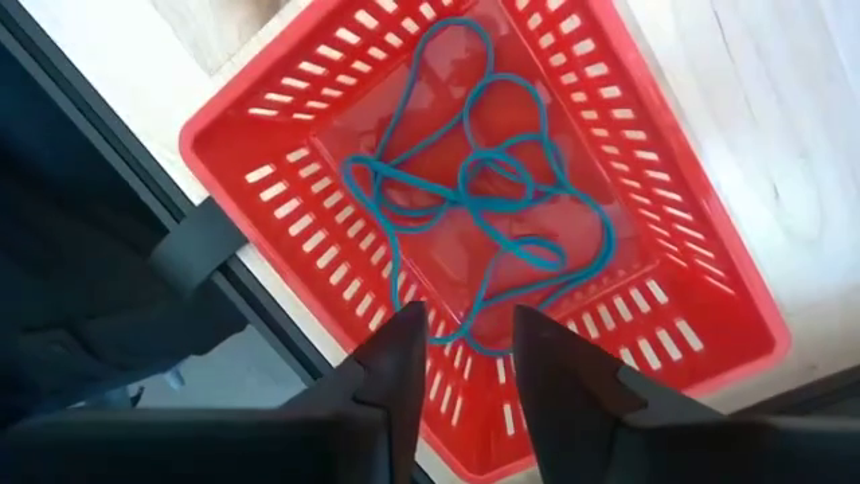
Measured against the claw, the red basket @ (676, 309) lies right.
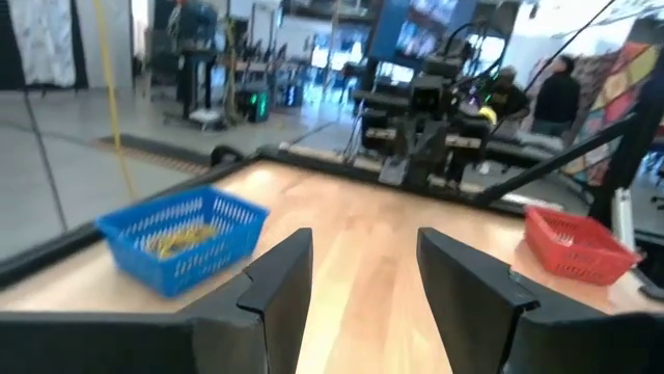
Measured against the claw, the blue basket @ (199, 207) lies left.
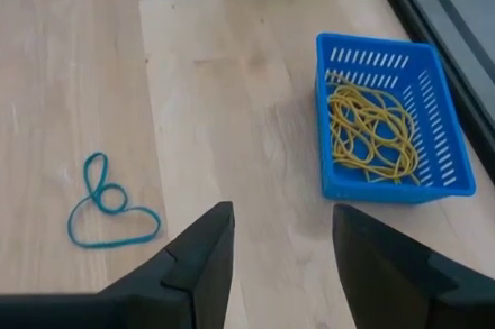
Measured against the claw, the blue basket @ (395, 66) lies right.
